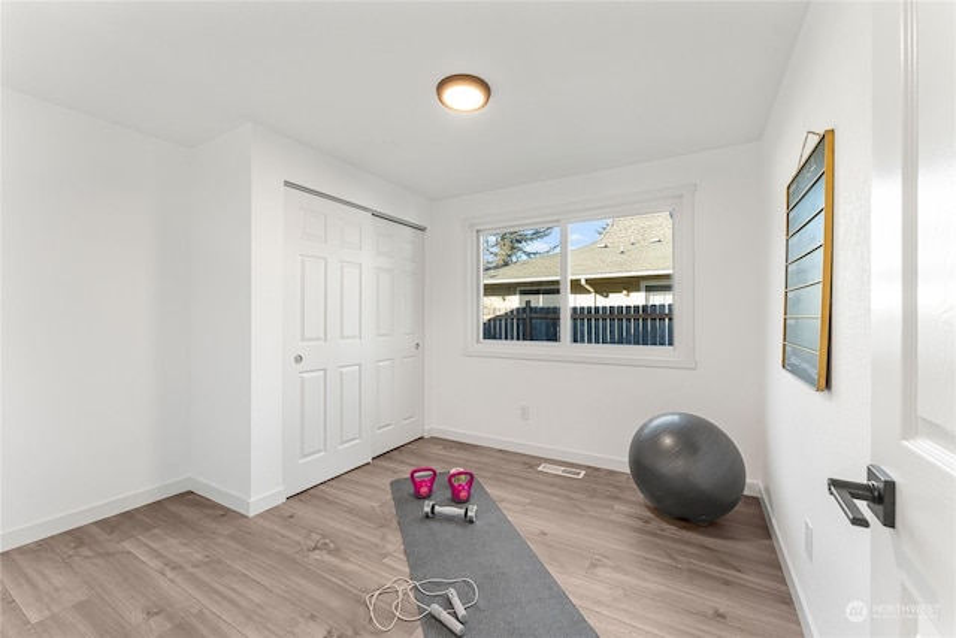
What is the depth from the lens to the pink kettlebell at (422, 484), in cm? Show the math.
Edge pixels: (423, 466), (423, 499)
Physical size parallel to the image plane ≈ 22.0 cm
Apparent size = 499 − 466 = 33 px
Focal length ≈ 400 px
Depth = focal length × physical size ÷ apparent size = 400 × 22.0 ÷ 33 = 266.7 cm
